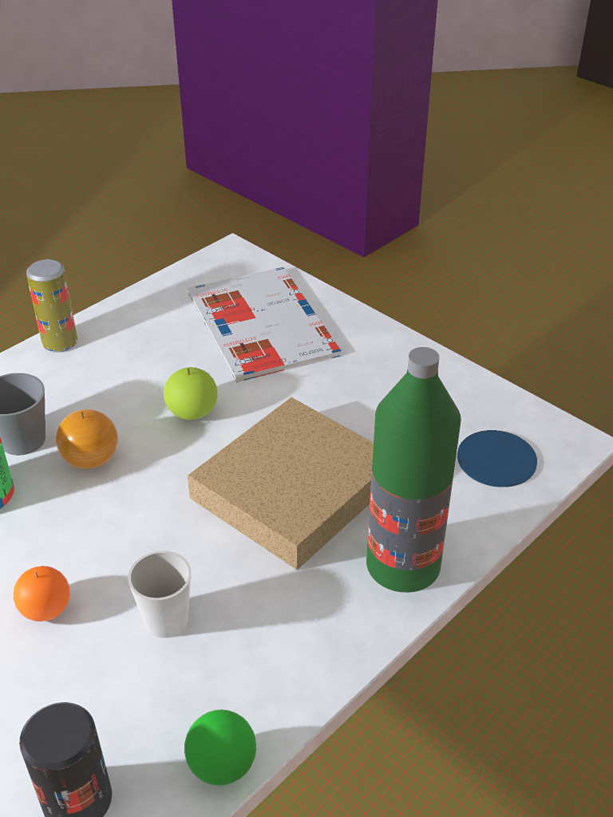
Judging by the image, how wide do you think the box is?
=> The box: about 0.6 feet.
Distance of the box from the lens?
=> Around 4.0 feet.
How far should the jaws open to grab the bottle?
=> About 0.3 feet, judging by the image.
